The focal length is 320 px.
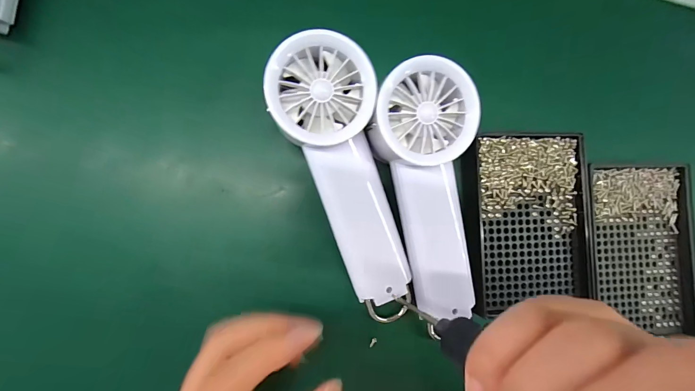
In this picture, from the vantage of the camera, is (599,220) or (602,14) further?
(602,14)

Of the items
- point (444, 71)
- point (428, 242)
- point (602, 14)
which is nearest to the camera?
point (444, 71)

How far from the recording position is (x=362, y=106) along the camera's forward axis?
0.626 ft

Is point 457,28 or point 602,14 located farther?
point 457,28

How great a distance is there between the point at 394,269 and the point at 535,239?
119 millimetres

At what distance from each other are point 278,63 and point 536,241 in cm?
22.6

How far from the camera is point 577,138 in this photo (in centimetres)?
25.0

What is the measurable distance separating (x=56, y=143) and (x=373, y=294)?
28.1 cm

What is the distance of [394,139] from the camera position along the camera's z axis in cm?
19.1

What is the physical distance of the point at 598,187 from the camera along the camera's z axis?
251 millimetres

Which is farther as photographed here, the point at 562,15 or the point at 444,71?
the point at 562,15

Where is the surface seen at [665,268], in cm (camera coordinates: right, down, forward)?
(26.1, 6.0, 26.3)

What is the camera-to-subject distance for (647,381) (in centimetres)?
8.2

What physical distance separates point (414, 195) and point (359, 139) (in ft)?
0.17

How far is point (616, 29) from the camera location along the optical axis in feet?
1.29

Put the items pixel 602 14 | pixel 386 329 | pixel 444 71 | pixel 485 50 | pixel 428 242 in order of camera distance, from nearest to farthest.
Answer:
pixel 444 71, pixel 428 242, pixel 386 329, pixel 602 14, pixel 485 50

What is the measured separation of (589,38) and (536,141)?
0.29 meters

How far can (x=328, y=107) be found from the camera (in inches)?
7.37

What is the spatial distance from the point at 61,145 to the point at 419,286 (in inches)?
12.27

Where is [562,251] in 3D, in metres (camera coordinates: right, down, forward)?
(0.169, 0.044, 0.251)

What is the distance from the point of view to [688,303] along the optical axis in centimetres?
25.9

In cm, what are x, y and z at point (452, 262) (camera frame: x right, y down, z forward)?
(7.3, 4.6, 22.1)

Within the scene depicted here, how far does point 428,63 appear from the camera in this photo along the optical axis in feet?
0.62
